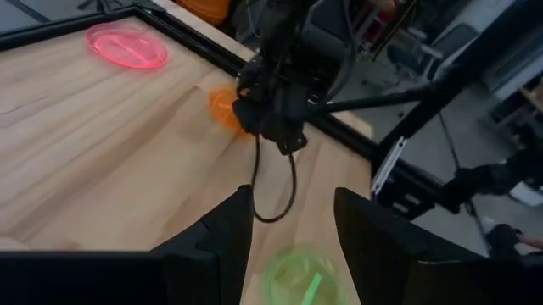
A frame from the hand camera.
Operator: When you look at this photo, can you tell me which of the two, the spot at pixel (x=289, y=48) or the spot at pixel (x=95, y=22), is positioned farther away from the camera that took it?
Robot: The spot at pixel (x=95, y=22).
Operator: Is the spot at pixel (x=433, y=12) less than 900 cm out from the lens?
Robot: yes
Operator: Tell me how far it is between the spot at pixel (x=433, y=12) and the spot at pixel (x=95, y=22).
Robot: About 445.2 cm apart.
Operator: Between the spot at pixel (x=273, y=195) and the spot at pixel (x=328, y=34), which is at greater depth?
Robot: It's the spot at pixel (x=273, y=195).
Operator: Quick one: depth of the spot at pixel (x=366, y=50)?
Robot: 363.0 cm or so.
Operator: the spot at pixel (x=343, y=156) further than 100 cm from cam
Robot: no
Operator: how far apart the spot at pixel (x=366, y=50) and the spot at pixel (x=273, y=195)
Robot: It's about 365.6 cm.
